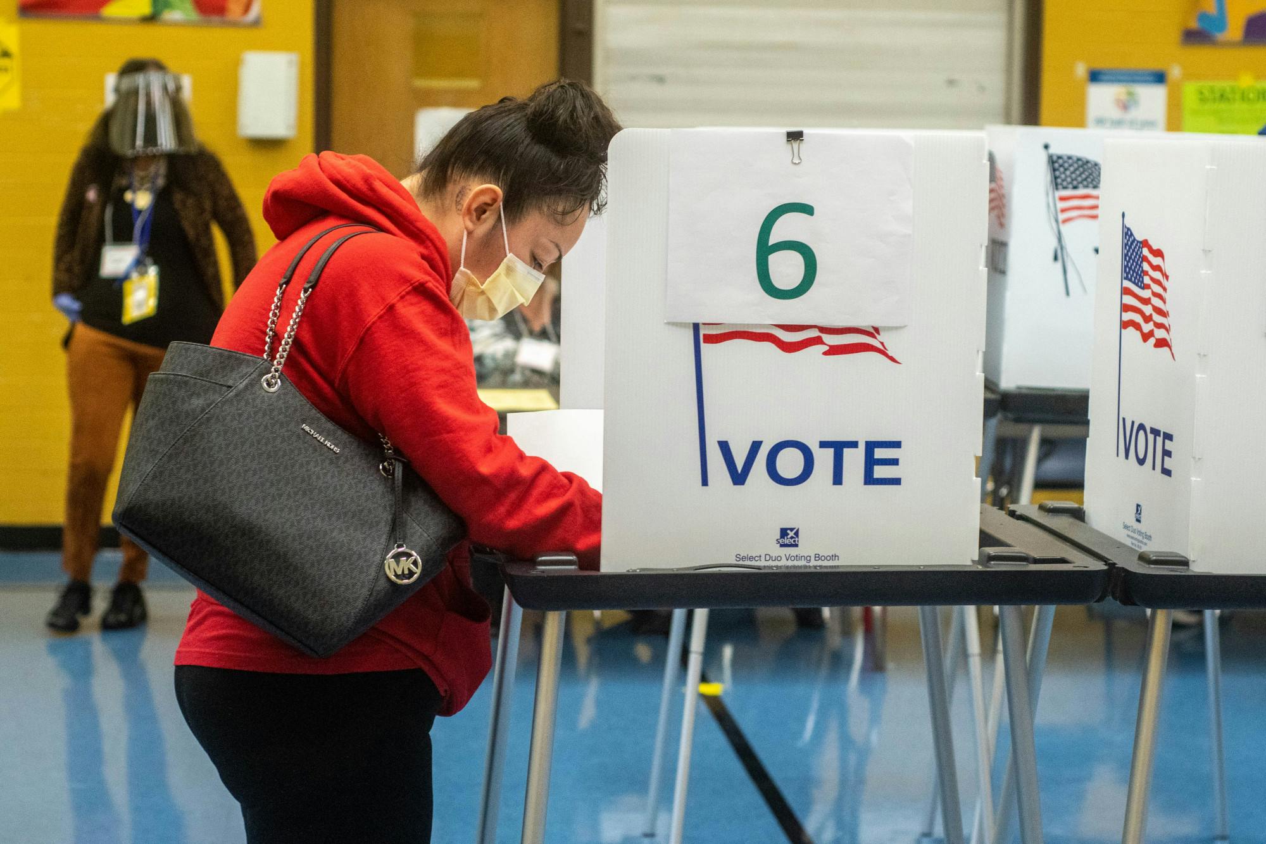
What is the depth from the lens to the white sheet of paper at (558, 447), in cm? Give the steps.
Edges: (507, 433), (603, 433)
Physical size across the view ≈ 11.8 cm
Size in pixels = 603 − 507 = 96 px
Focal length ≈ 4490 px
Depth = focal length × physical size ÷ size in pixels = 4490 × 11.8 ÷ 96 = 551.9 cm
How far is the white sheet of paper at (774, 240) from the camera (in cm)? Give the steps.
Edges: (667, 227), (912, 227)
Physical size across the view ≈ 27.5 cm
Size in pixels = 912 − 667 = 245 px
Depth = focal length × physical size ÷ size in pixels = 4490 × 27.5 ÷ 245 = 504.0 cm
